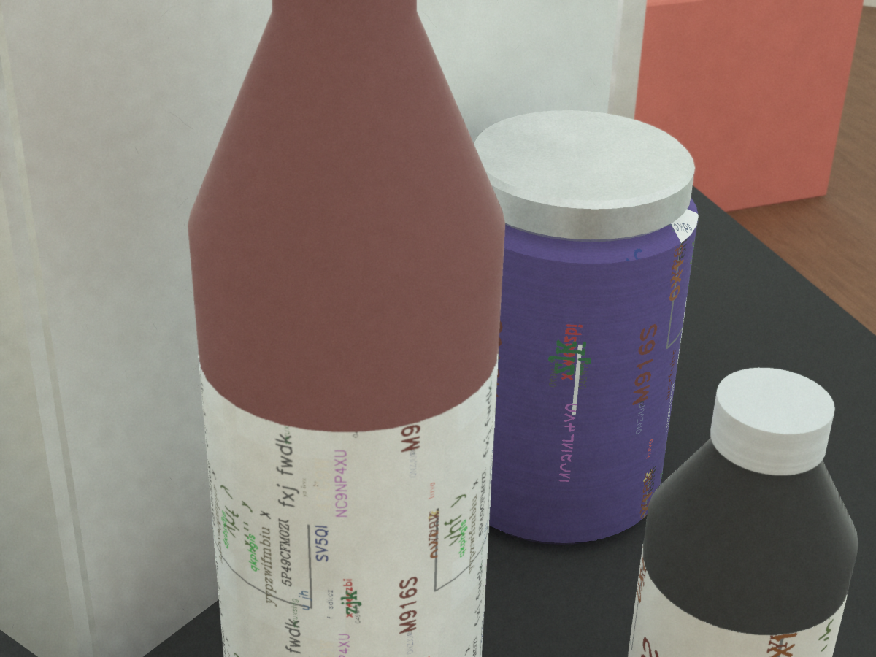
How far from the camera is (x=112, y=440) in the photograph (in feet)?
1.328

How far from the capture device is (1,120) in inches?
13.27

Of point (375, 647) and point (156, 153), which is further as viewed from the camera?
point (156, 153)

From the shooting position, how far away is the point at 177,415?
1.395 feet

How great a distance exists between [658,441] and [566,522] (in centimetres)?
4.5

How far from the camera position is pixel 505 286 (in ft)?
1.478

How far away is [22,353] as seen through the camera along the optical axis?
1.226ft

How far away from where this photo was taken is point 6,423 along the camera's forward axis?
0.396 metres

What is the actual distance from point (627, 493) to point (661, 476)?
27 millimetres

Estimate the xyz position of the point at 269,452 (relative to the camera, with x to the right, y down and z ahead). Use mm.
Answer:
(-40, 29, 320)

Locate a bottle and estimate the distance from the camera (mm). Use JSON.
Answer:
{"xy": [749, 532], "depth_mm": 347}

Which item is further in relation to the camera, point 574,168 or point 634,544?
point 634,544

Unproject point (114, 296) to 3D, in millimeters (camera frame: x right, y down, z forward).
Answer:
(-92, -9, 385)

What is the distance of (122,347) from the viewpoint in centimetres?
39.5

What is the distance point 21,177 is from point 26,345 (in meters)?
0.050

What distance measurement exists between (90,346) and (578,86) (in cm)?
25.8

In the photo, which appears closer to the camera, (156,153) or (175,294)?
(156,153)

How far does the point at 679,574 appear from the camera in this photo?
358 millimetres
